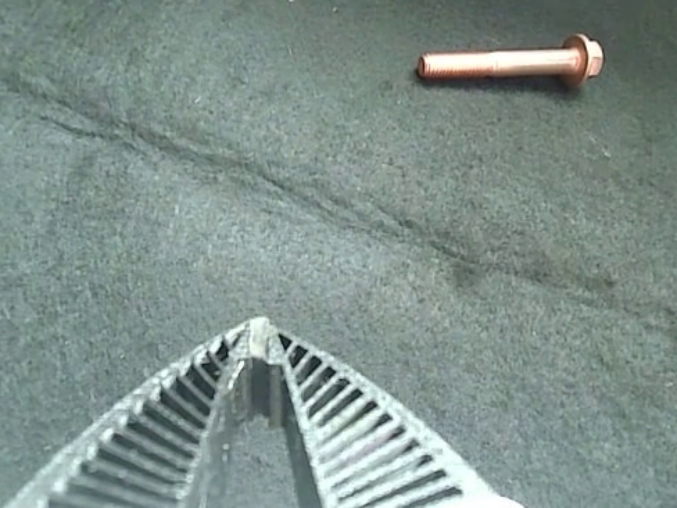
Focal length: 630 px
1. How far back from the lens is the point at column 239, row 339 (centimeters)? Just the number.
12.0
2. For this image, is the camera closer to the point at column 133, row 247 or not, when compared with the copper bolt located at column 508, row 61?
yes
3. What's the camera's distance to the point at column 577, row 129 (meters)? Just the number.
0.243
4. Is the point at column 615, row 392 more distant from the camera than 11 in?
no
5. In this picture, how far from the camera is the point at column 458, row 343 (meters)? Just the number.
0.194
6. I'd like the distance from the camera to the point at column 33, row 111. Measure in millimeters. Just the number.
185
